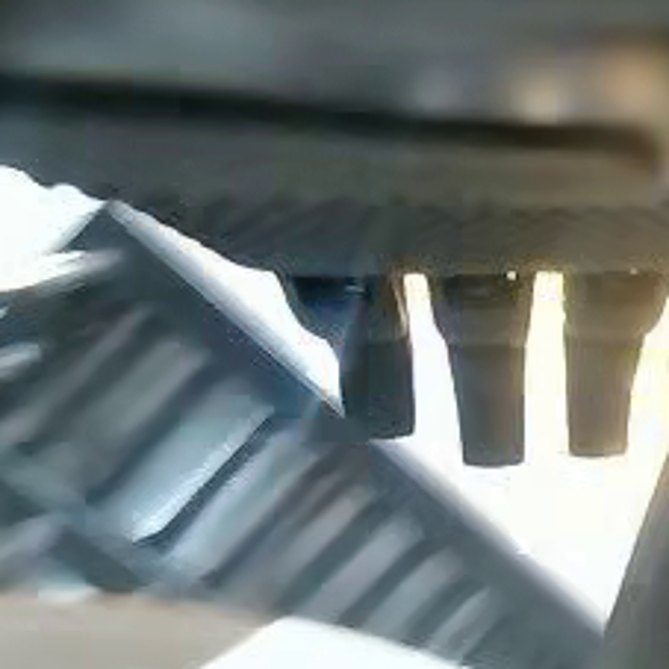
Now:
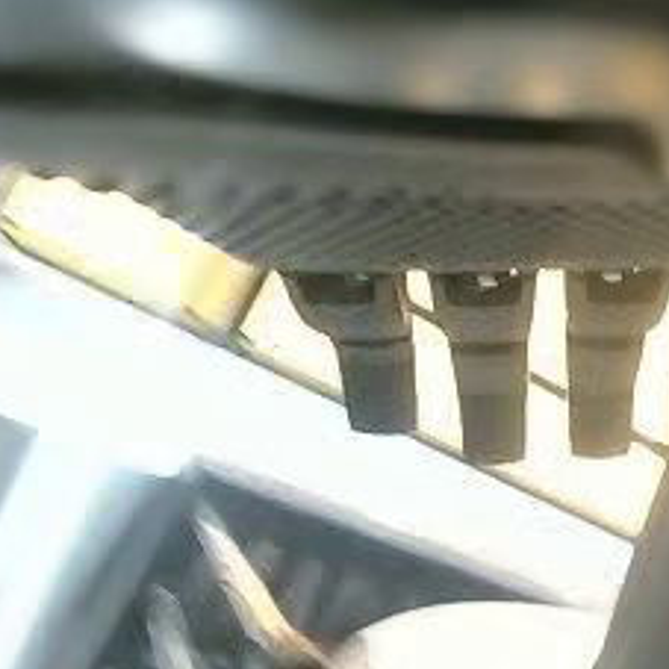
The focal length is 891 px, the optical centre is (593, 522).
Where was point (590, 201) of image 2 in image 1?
on the gripper
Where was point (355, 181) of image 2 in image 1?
on the gripper
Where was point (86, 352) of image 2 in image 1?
out of view
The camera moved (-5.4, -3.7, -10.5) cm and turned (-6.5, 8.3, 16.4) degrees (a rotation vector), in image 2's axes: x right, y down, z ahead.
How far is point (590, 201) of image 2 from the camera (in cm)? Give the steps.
In image 1: it moves with the camera, so can't triangulate
Estimated depth ≈ 6.5 cm
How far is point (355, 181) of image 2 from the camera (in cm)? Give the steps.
In image 1: it moves with the camera, so can't triangulate
Estimated depth ≈ 6.3 cm
